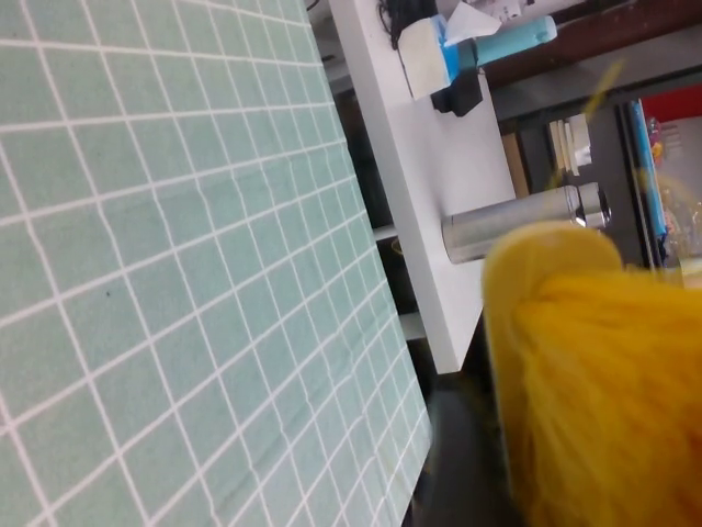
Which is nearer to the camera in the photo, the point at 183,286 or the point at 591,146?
the point at 183,286

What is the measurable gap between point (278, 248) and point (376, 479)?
23.2 cm

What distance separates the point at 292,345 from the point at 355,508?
0.493ft

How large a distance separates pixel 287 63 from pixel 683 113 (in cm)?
207.2

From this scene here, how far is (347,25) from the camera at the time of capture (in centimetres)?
86.3

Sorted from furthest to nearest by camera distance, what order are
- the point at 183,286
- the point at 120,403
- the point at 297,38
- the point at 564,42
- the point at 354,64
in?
1. the point at 564,42
2. the point at 354,64
3. the point at 297,38
4. the point at 183,286
5. the point at 120,403

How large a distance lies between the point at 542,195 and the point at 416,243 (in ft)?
0.71

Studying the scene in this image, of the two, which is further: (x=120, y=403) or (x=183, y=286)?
(x=183, y=286)

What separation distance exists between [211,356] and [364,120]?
54.8cm

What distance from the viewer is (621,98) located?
7.427 feet

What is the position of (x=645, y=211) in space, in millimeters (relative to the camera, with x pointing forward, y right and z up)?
(2341, 1045, 215)

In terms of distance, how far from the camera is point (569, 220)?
95.0 centimetres

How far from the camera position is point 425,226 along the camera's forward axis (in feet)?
3.07

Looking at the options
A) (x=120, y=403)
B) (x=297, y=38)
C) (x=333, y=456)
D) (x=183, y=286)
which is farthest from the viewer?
(x=297, y=38)

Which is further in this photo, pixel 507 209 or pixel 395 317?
pixel 507 209

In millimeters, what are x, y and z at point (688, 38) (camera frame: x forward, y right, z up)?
(2270, 1161, 796)

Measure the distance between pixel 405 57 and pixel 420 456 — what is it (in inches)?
23.44

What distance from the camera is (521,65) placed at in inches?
92.63

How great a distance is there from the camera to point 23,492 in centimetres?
27.8

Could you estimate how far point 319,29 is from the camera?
0.88m

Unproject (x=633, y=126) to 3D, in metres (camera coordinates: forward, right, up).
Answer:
(2.270, 0.972, 0.496)

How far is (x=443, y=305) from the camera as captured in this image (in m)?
0.94

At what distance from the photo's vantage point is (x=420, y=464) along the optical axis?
2.334 ft
